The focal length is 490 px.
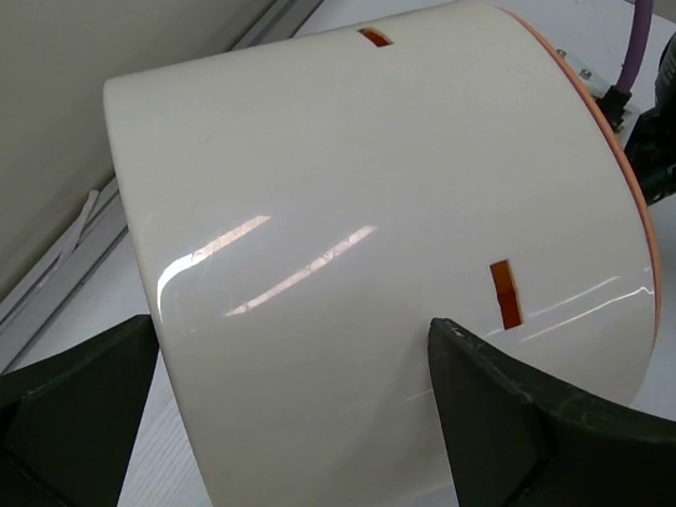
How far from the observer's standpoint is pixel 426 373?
145 mm

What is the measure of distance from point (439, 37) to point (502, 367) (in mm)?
119

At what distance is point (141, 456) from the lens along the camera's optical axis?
1.095 ft

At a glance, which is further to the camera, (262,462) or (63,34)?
(63,34)

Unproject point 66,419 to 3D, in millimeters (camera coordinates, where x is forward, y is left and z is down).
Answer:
(92, 54, 33)

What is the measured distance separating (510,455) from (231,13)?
0.51 metres

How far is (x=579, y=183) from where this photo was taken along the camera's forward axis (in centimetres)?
15.5

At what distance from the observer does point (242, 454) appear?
0.433 ft

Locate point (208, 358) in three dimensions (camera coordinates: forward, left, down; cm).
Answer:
(12.5, 3.4, 2.8)

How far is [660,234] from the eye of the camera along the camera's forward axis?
18.79 inches

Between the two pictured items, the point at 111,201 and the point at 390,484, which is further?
the point at 111,201

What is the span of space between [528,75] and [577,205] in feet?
0.15

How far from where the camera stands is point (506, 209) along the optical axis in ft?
0.49

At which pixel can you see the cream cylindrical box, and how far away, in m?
(379, 220), 0.140 m

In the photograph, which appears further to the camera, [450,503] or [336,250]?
[450,503]

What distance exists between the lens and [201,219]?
0.430 feet

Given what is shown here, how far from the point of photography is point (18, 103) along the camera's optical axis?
12.16 inches

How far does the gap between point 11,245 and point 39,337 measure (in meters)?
0.08
